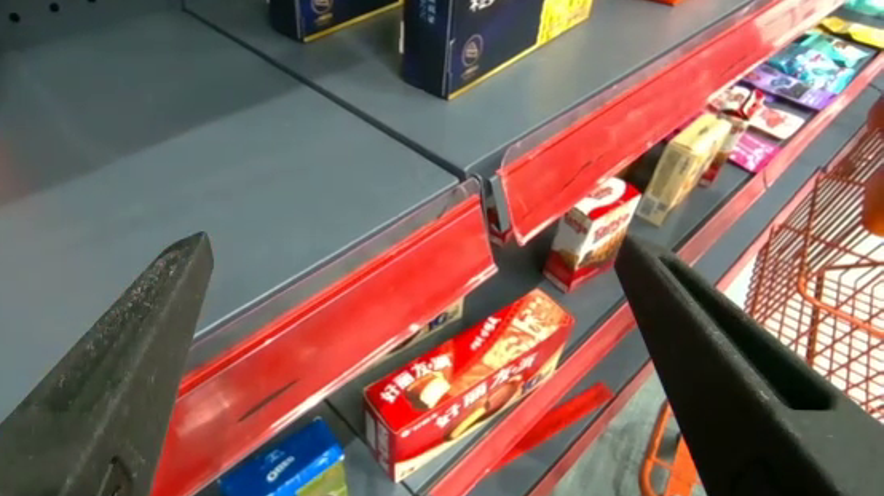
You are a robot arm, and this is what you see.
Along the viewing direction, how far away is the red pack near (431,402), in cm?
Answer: Somewhere near 49.0 cm.
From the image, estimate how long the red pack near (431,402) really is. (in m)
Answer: Maybe 0.244 m.
